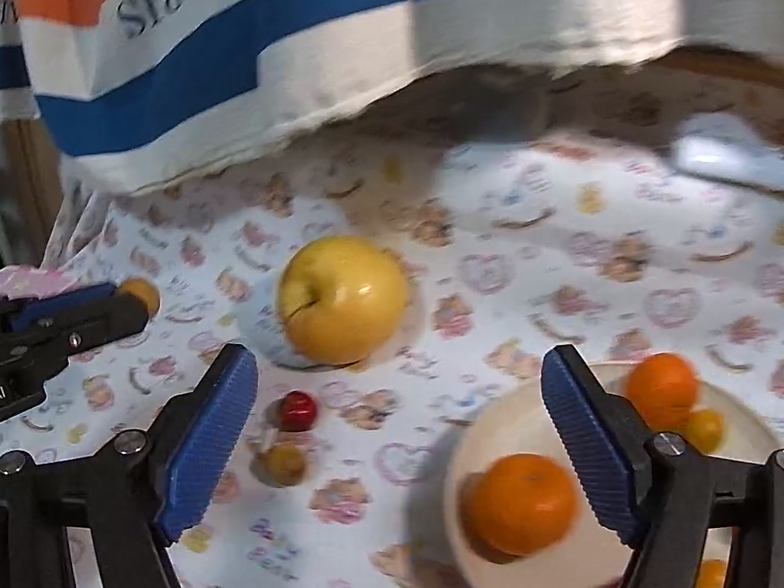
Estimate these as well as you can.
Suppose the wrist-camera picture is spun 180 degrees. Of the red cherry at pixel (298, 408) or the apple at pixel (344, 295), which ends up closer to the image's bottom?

the apple

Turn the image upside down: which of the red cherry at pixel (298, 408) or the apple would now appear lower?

the apple

